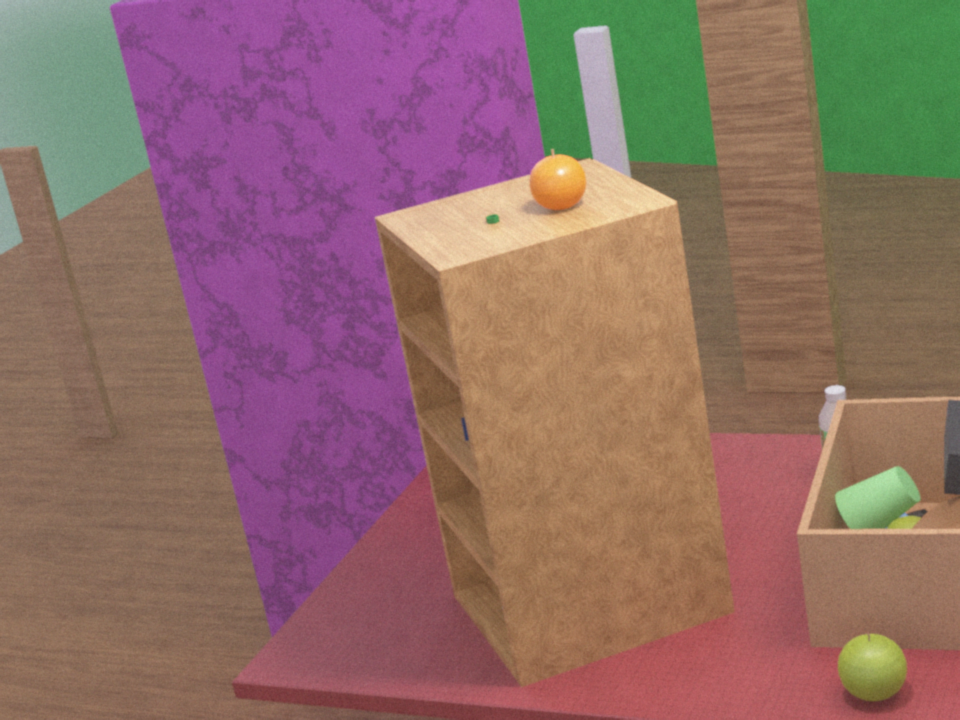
Depth reading at the cup at (878, 500) (meters)?
Answer:
2.38 m.
The point at (724, 135) is further than the point at (823, 438) by how much (meters)?
Answer:
1.71 m.
The point at (395, 270) is how far from the camera (meters)?
Answer:
2.36 m.
